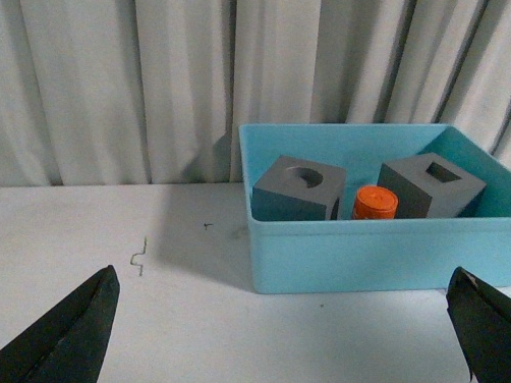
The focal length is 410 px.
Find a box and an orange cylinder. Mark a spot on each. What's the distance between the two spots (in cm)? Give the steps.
Box: pixel (341, 256), depth ≈ 40.4 cm
Orange cylinder: pixel (377, 203), depth ≈ 44.6 cm
Gap across the image ≈ 7.1 cm
Depth gap = 44.6 − 40.4 = 4.2 cm
Straight-line distance = √(gap across the image² + depth gap²) = √(7.1² + 4.2²) = 8.2 cm
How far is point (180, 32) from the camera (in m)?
0.495
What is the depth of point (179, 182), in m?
0.633
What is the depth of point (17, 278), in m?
0.454
